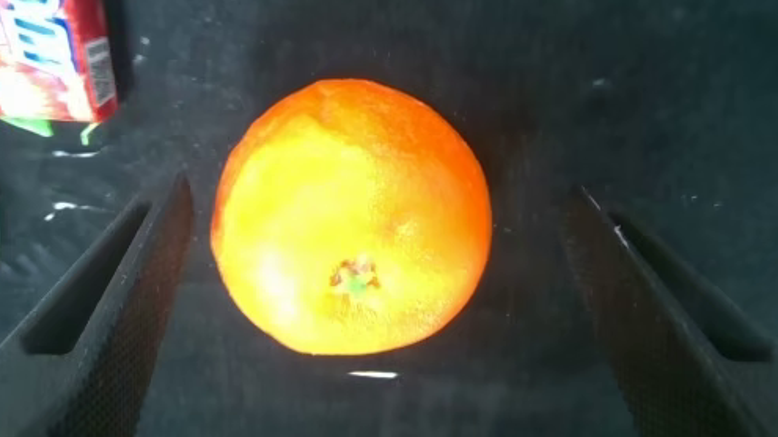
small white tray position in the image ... no small white tray in view
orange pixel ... [352, 217]
